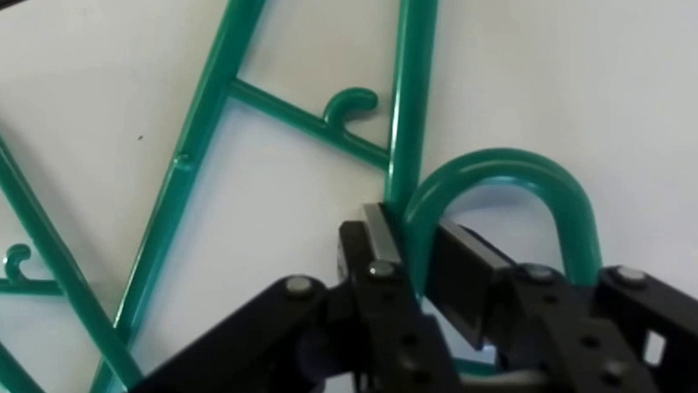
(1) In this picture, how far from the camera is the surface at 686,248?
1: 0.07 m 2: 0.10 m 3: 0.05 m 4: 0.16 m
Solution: 4
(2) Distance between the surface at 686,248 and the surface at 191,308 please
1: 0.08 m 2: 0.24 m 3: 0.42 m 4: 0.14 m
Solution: 4
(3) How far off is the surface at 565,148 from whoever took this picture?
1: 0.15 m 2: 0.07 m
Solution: 1
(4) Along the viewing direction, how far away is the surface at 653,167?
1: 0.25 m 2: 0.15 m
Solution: 2
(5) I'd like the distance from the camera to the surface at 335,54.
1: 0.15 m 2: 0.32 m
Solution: 1
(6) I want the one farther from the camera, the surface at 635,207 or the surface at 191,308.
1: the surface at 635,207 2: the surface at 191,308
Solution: 2
